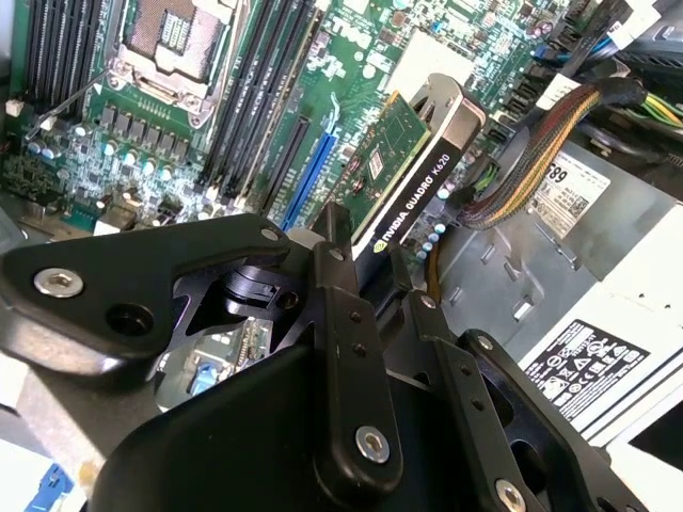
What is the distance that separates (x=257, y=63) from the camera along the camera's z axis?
0.274m

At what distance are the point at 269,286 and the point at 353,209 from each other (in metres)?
0.050

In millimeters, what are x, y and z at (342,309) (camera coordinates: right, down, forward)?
(0, 12, 93)

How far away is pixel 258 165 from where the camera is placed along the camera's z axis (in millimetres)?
308

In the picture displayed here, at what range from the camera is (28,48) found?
27.0cm

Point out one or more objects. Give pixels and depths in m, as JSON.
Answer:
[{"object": "gpu", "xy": [411, 164], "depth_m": 0.123}]

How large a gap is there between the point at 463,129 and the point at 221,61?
0.211 m

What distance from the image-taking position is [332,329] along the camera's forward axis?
85mm

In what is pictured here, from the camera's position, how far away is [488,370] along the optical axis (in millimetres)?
111

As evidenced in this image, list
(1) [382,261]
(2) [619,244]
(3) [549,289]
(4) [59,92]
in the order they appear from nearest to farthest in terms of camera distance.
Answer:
(1) [382,261], (2) [619,244], (3) [549,289], (4) [59,92]

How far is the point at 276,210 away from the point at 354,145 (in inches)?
3.06

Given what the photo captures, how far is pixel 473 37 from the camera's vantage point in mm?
269

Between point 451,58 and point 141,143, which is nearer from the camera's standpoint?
point 451,58

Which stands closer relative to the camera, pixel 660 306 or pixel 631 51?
pixel 660 306

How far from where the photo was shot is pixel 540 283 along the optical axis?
0.225m

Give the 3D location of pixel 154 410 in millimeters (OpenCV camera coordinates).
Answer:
(-29, 24, 65)

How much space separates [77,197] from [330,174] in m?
0.196

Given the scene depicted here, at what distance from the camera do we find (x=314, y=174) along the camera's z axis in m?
0.311
